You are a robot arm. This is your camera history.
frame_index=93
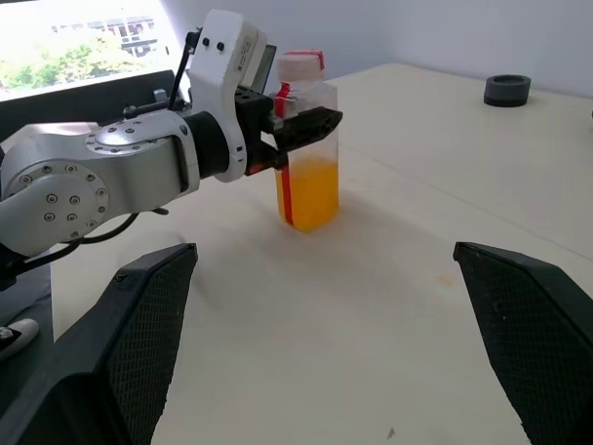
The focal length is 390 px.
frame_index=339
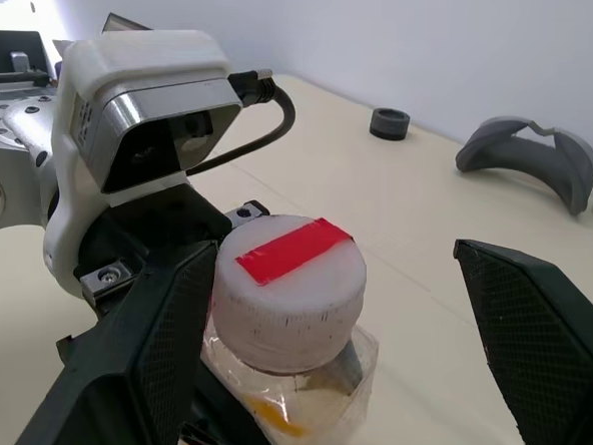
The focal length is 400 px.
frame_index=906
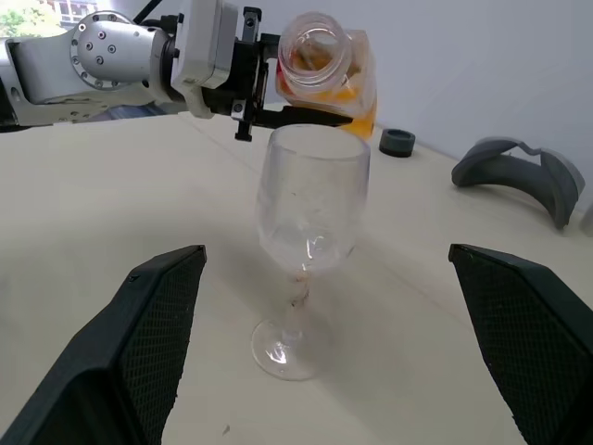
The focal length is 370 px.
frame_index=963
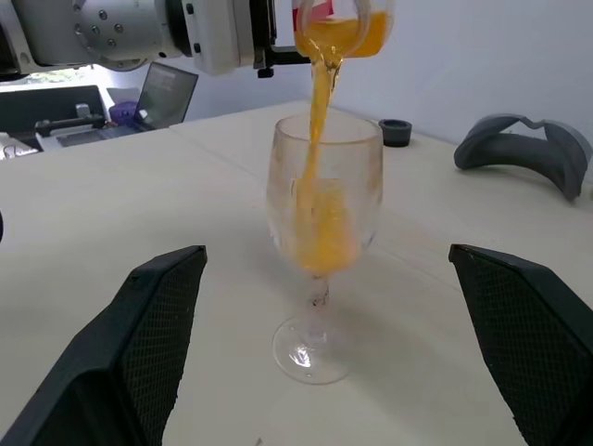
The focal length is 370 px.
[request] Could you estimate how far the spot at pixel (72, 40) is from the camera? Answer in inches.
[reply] 9.6 inches from the camera.
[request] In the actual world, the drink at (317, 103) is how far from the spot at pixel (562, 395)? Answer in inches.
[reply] Estimated: 6.5 inches.
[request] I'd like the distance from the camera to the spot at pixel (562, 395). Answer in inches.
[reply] Approximately 2.4 inches.
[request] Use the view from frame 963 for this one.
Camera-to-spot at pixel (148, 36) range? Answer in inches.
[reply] Roughly 9.7 inches from the viewpoint.
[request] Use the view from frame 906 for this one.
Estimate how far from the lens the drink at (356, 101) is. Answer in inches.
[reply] I'd say 9.7 inches.
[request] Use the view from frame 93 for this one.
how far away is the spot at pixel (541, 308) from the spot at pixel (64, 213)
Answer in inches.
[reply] About 9.7 inches apart.
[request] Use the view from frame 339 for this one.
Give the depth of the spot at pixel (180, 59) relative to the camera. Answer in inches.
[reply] I'd estimate 4.3 inches.
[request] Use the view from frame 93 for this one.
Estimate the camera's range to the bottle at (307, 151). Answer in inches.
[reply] 13.1 inches.
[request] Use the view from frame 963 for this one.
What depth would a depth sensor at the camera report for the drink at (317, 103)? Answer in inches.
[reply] Maybe 7.6 inches.
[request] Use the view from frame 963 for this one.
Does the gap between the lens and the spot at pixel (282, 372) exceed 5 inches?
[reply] Yes
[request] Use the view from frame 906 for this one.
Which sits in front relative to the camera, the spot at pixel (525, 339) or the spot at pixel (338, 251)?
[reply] The spot at pixel (525, 339) is the nearer one.
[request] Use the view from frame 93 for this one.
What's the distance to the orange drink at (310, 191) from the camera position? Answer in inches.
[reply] Estimated at 14.2 inches.
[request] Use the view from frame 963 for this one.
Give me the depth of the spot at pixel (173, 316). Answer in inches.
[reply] Depth: 3.1 inches.
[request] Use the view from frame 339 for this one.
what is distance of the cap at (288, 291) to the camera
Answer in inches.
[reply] 3.7 inches from the camera.
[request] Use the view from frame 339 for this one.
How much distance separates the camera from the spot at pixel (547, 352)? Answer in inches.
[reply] Roughly 2.6 inches from the viewpoint.
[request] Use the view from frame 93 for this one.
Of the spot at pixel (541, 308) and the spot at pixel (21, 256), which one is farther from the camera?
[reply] I'd go with the spot at pixel (21, 256).
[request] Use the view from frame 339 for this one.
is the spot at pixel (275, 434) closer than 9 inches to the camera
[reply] Yes
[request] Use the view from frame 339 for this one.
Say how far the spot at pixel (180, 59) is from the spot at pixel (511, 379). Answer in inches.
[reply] Approximately 4.4 inches.
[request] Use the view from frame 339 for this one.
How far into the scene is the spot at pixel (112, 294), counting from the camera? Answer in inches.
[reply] I'd say 5.1 inches.
